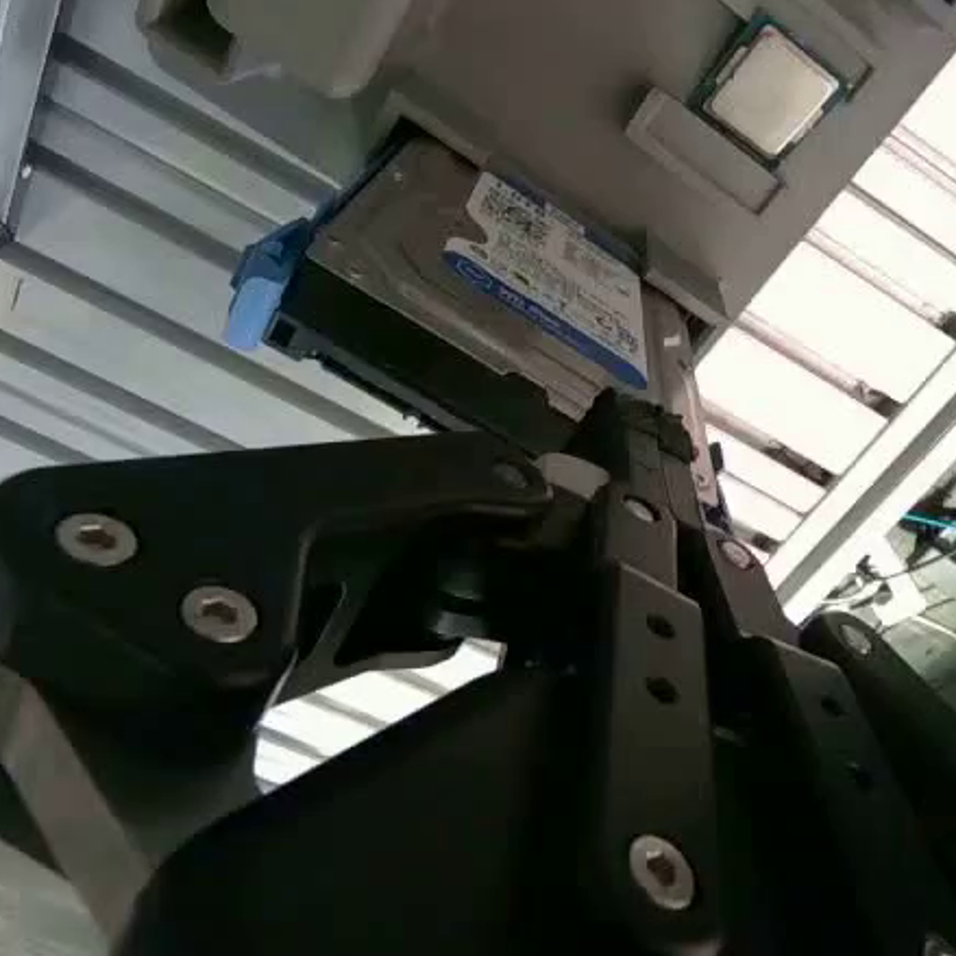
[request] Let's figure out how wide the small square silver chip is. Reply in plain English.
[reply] That'd be about 3.3 cm.
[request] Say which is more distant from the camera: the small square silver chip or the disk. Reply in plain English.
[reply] It would be the small square silver chip.
